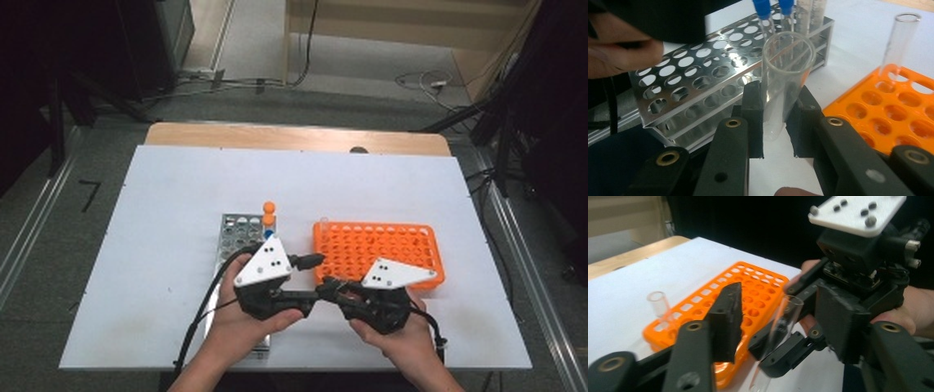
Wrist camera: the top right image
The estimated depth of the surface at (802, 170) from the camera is 0.182 m.
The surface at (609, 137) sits 0.311 m from the camera.
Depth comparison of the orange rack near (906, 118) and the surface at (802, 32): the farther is the surface at (802, 32).
